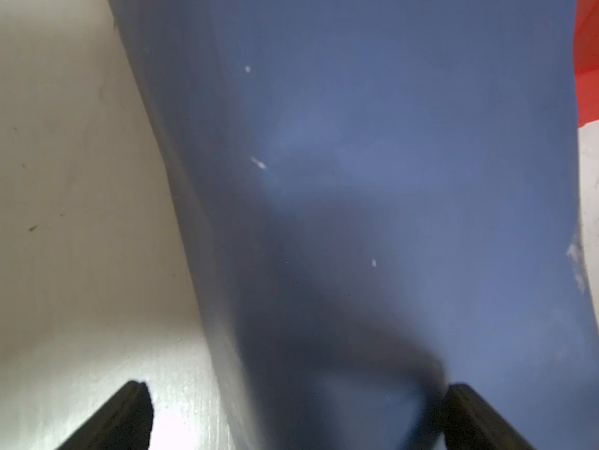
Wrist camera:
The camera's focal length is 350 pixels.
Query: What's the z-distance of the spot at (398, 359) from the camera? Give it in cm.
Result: About 9.0 centimetres.
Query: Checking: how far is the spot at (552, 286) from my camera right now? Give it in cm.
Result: Approximately 12.2 centimetres.
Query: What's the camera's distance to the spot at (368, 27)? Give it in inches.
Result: Approximately 3.0 inches.
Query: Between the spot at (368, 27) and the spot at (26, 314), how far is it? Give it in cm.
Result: Estimated: 12.8 centimetres.
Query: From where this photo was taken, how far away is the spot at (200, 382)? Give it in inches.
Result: The spot at (200, 382) sits about 5.5 inches away.
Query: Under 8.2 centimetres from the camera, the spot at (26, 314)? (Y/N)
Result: N
